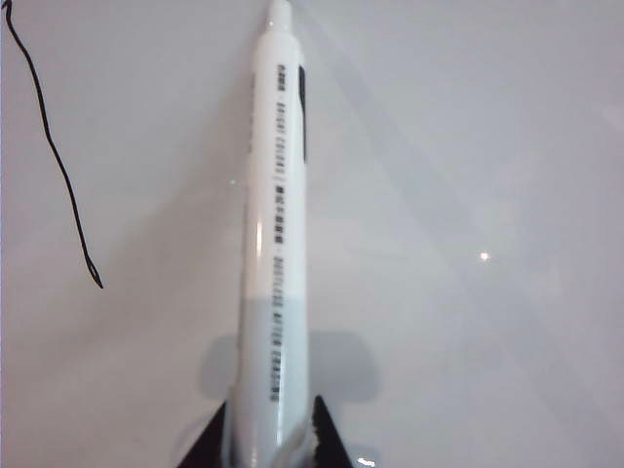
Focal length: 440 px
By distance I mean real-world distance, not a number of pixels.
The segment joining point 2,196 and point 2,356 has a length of 11.2 cm.
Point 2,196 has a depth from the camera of 22.1 cm.
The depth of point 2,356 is 27.1 cm.
